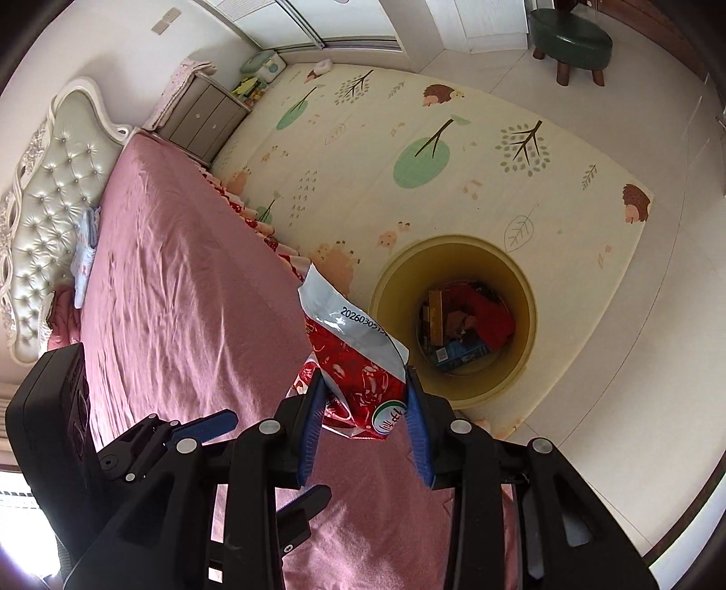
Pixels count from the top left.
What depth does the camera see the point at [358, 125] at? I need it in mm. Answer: 903
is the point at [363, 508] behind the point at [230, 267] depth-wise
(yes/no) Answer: no
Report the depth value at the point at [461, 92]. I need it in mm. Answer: 738
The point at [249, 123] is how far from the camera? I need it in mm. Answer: 1257
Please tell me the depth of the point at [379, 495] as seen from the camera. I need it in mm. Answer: 210
